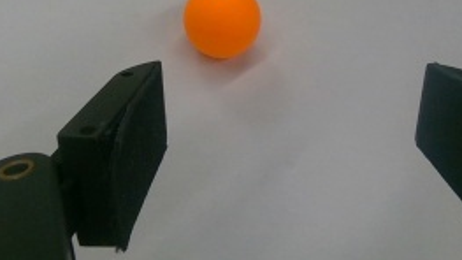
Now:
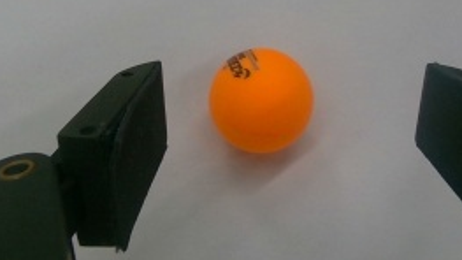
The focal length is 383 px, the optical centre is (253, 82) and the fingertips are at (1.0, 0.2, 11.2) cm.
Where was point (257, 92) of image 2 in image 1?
[219, 6]
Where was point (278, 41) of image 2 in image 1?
out of view
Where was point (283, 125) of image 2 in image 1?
[240, 39]
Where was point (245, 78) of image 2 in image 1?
out of view
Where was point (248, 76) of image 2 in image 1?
out of view
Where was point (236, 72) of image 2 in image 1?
out of view
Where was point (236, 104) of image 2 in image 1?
[203, 20]
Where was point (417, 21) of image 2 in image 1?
out of view
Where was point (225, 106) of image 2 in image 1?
[196, 20]
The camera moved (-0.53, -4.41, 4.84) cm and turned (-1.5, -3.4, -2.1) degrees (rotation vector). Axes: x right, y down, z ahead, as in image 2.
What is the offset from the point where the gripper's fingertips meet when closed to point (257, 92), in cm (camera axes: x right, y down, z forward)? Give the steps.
In image 1: (219, 6)
Lens distortion: small
Corrected for the turn = (219, 6) rotated by (1.5, 3.4, 2.1) degrees = (245, -5)
Shift in y = -5 - 92 = -97 px
Pixels from centre = -5 - 82 = -87 px
Depth = (focal length * move down - pixels from centre * move ahead) / shift = (383 * (-4.41) - (-87) * 4.84) / (-97) = (-1689.03 - (-421.08)) / (-97) = -1267.95 / (-97) = 13.1 cm
Right of the camera = (x - centre x) * depth / focal length = (257 - 253) * 13.1 / 383 = 0.1 cm
Down from the camera = (y - centre y) * depth / focal length = (92 - 82) * 13.1 / 383 = 0.3 cm
From the fingertips = (right, down, depth) - fingertips = (0.1, 0.3, 13.1) - (1.0, 0.2, 11.2) = (-0.9, 0.1, 1.9) cm
Is that point where the fingertips would close? no
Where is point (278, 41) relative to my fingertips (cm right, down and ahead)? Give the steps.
In image 1: out of view, so can't triangulate
Depth ≈ 18.9 cm
Right of the camera = (x - centre x) * depth / focal length = (278 - 253) * 18.9 / 383 = 1.2 cm
Down from the camera = (y - centre y) * depth / focal length = (41 - 82) * 18.9 / 383 = -2.0 cm
From the fingertips = (right, down, depth) - fingertips = (1.2, -2.0, 18.9) - (1.0, 0.2, 11.2) = (0.2, -2.2, 7.7) cm
Is that point where the fingertips would close? no
